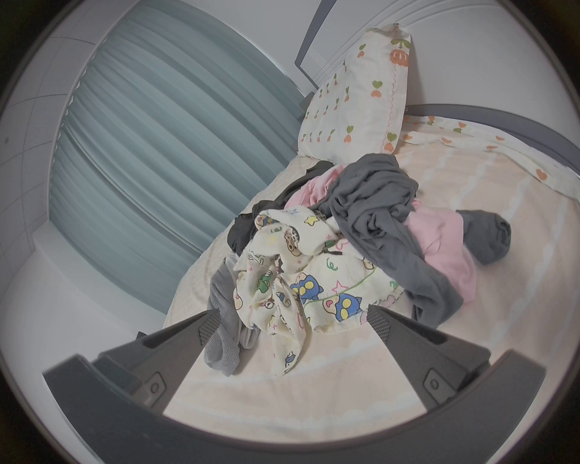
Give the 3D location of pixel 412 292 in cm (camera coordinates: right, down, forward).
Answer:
(12.8, 6.3, 13.0)

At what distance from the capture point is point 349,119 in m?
0.32

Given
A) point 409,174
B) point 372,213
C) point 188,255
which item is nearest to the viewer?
point 372,213

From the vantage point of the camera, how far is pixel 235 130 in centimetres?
103.6

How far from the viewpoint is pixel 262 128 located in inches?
43.16

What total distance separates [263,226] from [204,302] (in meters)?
0.48

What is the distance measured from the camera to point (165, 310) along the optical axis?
1.89 metres

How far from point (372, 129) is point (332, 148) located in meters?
0.14

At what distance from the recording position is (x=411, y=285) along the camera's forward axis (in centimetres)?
13.0

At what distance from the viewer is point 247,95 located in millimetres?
936

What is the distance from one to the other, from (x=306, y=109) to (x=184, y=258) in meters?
1.83

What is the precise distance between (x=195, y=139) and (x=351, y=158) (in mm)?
1235

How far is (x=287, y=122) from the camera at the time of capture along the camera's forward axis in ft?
3.69

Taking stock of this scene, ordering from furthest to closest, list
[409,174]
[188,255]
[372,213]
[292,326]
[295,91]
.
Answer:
[188,255] > [295,91] > [409,174] > [292,326] > [372,213]

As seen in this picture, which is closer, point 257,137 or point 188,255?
point 257,137

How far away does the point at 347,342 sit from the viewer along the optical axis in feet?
0.53

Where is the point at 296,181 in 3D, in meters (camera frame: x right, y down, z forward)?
(0.018, -0.131, 0.391)

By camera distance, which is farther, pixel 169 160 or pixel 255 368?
pixel 169 160

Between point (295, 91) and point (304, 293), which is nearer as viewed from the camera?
point (304, 293)

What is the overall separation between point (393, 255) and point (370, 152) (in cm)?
25.9

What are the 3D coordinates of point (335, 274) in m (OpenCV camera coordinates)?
(0.066, 0.060, 0.213)

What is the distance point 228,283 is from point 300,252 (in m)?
0.17

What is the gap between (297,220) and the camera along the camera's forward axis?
9.43 inches
